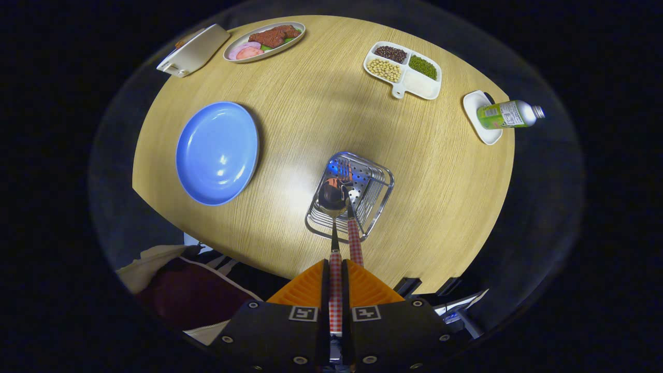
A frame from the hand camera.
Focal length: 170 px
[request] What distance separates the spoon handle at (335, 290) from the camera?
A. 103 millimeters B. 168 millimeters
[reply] A
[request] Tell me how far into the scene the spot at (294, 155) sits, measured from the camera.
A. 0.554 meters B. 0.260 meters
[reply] B
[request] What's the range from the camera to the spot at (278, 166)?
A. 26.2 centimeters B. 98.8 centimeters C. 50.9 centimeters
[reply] A
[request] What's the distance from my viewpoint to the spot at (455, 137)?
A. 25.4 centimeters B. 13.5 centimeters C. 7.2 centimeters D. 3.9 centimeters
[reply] A
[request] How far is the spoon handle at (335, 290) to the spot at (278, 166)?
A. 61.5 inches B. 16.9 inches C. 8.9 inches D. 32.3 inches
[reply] C
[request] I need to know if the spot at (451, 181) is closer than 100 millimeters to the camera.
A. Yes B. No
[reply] B
